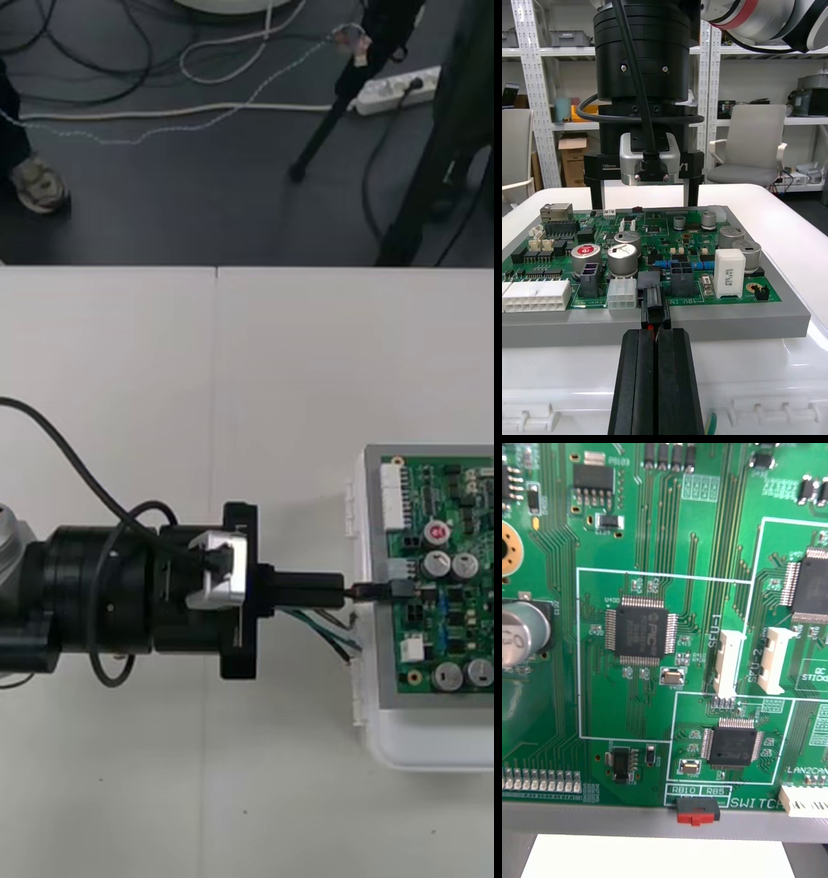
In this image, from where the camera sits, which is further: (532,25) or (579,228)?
(532,25)

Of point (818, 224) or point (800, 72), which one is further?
point (800, 72)

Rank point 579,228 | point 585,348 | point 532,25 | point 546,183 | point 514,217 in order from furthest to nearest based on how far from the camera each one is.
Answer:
point 546,183 → point 532,25 → point 514,217 → point 579,228 → point 585,348

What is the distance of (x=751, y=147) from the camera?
79.87 inches

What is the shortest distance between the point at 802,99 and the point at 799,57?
43.9cm

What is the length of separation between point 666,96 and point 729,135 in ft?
6.795

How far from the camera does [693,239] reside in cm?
20.7

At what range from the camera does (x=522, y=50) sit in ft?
6.651

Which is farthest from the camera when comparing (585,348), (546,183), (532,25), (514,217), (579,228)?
(546,183)

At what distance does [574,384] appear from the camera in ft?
0.485

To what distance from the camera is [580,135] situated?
2374 mm

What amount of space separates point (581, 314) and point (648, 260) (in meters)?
0.059

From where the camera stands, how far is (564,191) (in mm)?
835

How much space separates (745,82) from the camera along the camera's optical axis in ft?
8.532

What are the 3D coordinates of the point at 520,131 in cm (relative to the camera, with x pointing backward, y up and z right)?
(-118.7, 38.5, -63.8)

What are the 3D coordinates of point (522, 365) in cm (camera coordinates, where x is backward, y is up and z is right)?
(-14.6, -8.3, -7.8)

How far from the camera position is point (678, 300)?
0.468ft

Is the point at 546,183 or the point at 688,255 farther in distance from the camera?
the point at 546,183

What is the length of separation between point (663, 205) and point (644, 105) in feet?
1.817

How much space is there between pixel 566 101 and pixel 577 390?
256.8cm

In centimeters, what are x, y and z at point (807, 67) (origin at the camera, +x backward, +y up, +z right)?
(-258.0, 146.0, 141.6)

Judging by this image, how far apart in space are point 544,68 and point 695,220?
8.084 ft

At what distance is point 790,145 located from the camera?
9.082 ft
